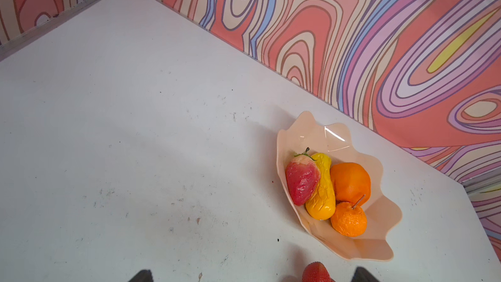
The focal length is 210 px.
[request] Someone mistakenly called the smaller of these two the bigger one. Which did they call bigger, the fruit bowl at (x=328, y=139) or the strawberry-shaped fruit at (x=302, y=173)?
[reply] the strawberry-shaped fruit
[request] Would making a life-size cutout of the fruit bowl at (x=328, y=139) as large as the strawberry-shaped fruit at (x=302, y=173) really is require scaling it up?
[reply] no
